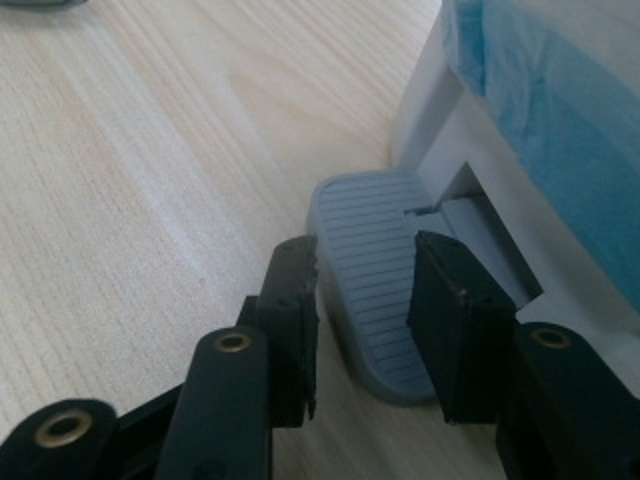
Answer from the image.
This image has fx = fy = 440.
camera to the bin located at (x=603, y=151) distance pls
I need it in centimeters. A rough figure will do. 7
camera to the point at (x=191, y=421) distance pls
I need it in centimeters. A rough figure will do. 5
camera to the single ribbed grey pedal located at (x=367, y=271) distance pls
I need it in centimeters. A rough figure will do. 12
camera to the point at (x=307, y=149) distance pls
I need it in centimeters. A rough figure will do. 15
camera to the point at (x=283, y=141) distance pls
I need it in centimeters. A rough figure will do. 15
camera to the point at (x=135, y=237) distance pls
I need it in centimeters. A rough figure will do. 12
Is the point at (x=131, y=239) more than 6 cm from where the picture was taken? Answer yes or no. Yes
